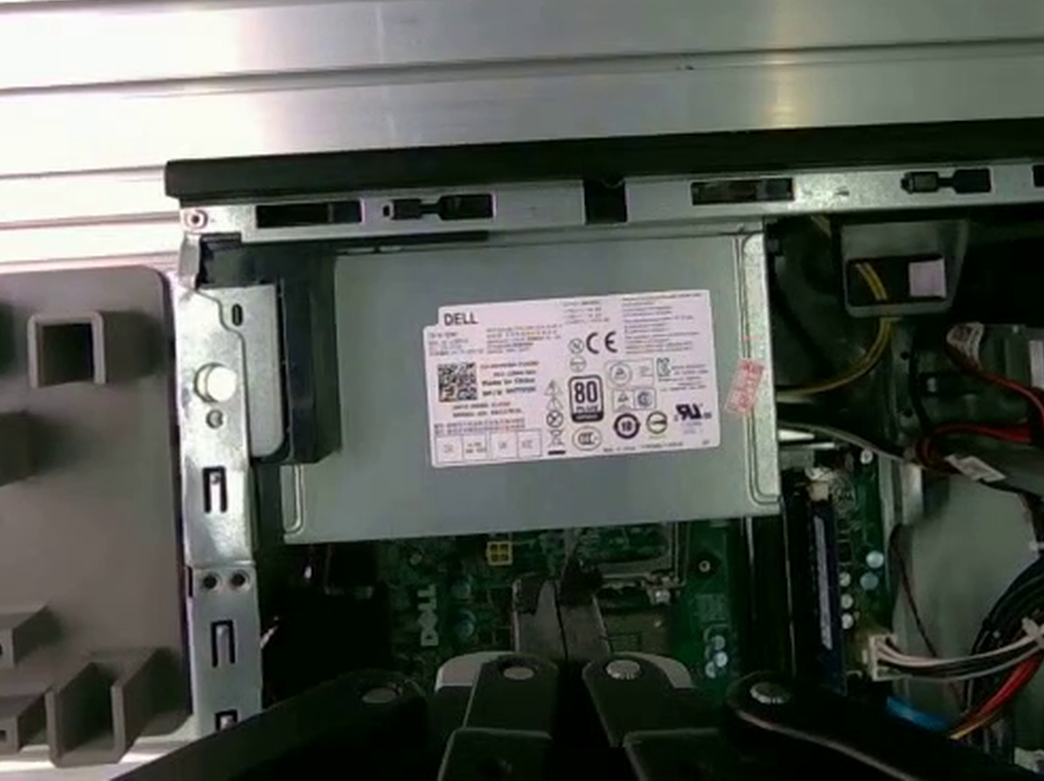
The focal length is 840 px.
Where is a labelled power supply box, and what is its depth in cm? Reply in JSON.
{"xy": [530, 403], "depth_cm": 22.4}
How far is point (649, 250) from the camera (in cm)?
22.5
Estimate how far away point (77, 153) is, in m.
0.38
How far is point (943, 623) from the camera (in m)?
0.38
